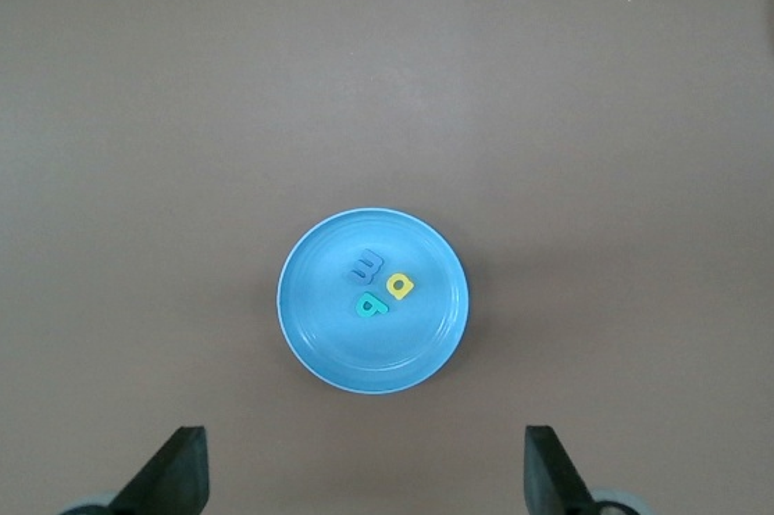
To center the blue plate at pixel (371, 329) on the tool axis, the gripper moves 2 centimeters left and 8 centimeters down.
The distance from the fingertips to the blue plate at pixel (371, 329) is 42 centimeters.
